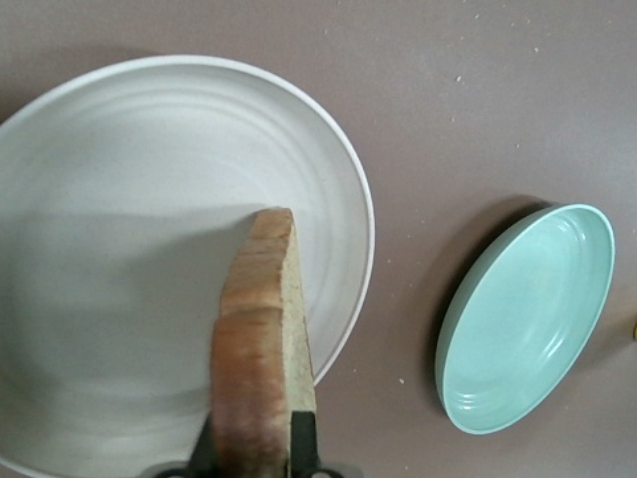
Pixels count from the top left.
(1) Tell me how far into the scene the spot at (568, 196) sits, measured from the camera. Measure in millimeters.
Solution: around 419 millimeters
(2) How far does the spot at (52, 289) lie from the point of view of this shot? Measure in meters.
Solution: around 0.202 meters
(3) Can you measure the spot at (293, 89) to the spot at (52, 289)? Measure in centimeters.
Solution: around 12.9 centimeters
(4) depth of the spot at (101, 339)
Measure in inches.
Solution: around 8.7 inches
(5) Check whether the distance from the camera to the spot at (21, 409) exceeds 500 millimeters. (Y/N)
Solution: N
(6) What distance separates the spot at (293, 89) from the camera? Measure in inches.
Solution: around 8.5 inches
